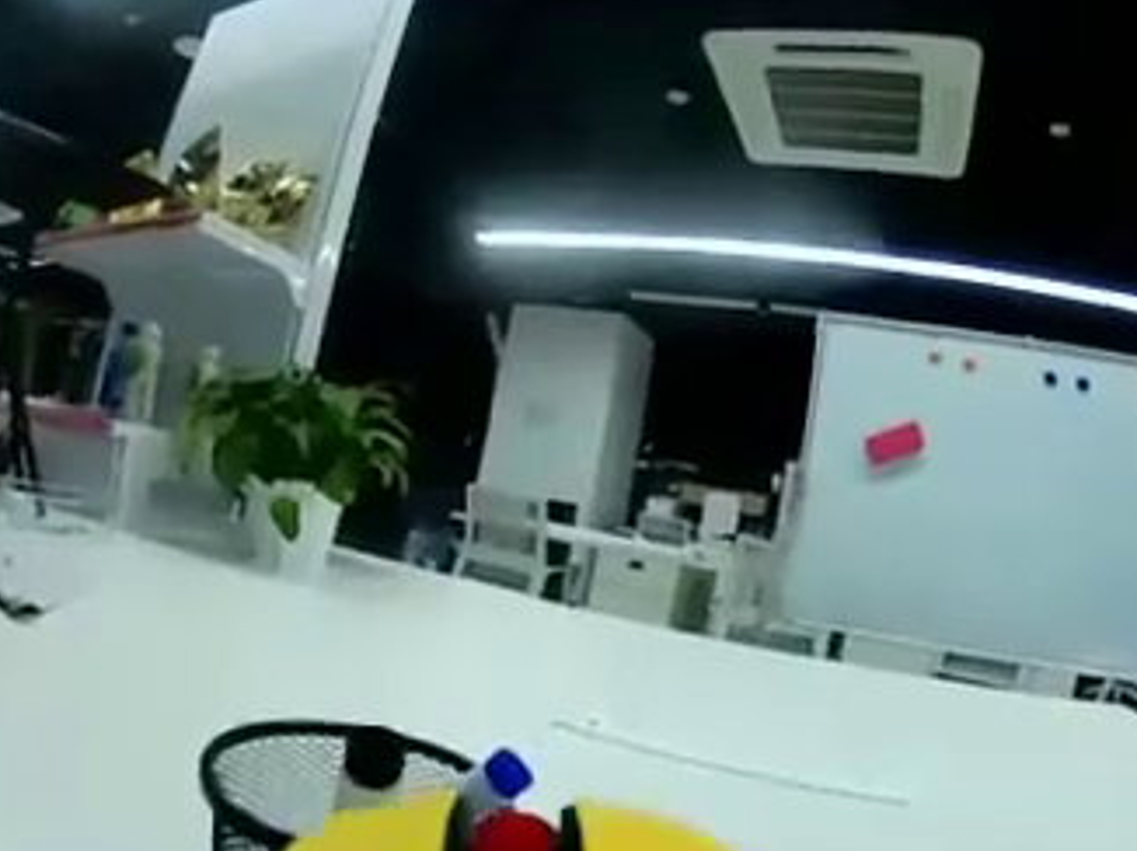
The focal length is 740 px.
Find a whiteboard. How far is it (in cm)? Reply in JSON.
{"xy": [1044, 531], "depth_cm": 107.8}
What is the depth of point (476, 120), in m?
3.383
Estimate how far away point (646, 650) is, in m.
0.947
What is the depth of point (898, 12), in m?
1.928
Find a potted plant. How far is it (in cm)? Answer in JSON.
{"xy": [294, 444], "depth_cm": 99.3}
